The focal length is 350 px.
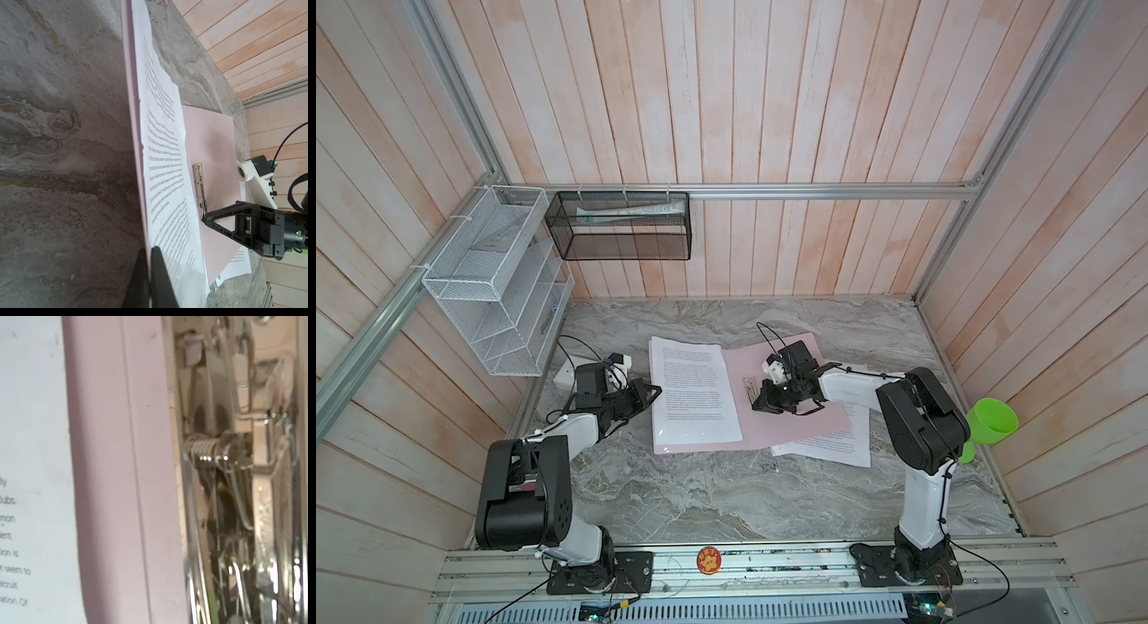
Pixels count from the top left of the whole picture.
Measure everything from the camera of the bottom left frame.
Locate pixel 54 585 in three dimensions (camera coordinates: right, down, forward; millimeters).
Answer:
(-35, 39, 130)

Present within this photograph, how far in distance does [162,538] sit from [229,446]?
0.116 feet

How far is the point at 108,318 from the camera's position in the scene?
0.321 feet

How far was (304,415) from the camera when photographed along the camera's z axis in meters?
0.065

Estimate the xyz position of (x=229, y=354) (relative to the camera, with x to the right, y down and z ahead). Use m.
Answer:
(0.016, -0.023, 0.073)

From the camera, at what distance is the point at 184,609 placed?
98 mm

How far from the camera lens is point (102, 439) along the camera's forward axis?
0.106 meters

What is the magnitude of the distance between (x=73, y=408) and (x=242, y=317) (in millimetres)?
59

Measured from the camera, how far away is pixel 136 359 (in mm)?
93

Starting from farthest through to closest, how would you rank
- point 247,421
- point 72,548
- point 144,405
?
point 72,548 → point 144,405 → point 247,421

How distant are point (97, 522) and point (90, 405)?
33 millimetres

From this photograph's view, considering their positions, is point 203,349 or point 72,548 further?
point 72,548

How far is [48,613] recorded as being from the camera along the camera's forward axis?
13.5cm

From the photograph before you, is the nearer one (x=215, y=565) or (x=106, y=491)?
(x=215, y=565)

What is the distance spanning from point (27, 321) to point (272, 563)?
9.7 centimetres

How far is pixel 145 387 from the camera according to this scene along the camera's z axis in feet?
0.303

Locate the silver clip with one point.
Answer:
[243, 494]

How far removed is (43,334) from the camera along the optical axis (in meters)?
0.113
